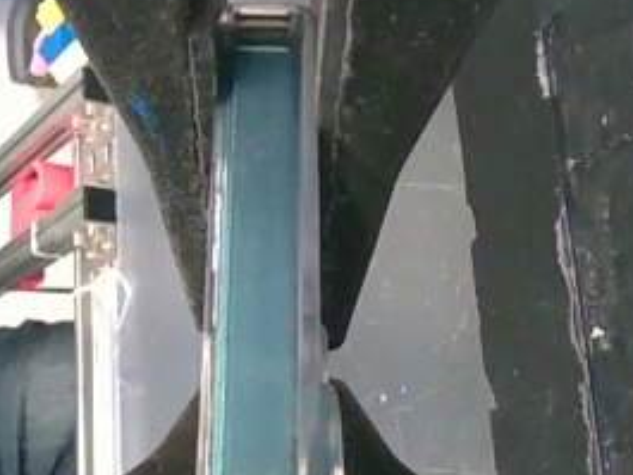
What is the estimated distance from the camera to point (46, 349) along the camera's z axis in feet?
3.178

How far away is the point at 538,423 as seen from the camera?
0.410 metres

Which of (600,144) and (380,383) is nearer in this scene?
(600,144)

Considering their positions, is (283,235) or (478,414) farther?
(478,414)

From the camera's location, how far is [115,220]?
78.7 cm

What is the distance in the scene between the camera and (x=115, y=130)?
2.654 feet

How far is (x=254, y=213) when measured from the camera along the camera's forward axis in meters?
0.096

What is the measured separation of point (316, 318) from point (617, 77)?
34.6 cm

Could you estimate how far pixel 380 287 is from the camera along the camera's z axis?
1.650 feet

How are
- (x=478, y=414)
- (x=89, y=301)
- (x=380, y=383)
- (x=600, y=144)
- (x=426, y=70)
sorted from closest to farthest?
(x=426, y=70) → (x=600, y=144) → (x=478, y=414) → (x=380, y=383) → (x=89, y=301)

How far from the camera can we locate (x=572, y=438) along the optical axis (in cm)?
39.6

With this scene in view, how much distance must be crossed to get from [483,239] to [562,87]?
0.257 feet

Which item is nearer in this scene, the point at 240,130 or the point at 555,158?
the point at 240,130

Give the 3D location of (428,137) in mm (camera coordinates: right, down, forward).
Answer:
(57, -51, 488)

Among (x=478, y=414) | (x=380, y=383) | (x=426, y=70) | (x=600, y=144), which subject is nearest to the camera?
(x=426, y=70)

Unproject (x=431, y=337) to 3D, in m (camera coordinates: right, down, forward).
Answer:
(0.057, 0.050, 0.469)

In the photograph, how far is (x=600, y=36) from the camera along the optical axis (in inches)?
16.27

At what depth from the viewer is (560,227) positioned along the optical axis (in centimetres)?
41.2

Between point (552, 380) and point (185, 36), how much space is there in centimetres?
34.7

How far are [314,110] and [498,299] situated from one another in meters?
0.349

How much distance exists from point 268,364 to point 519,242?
0.357 m

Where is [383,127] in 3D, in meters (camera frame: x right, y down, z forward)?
(0.007, -0.011, 0.099)
